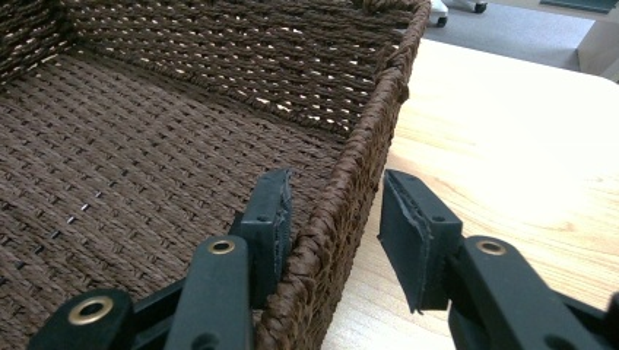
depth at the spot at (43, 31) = 31.1 centimetres
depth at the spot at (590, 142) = 28.4 centimetres
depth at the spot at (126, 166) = 24.3 centimetres
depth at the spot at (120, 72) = 31.9 centimetres
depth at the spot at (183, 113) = 28.2 centimetres
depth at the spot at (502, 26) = 172.0 centimetres
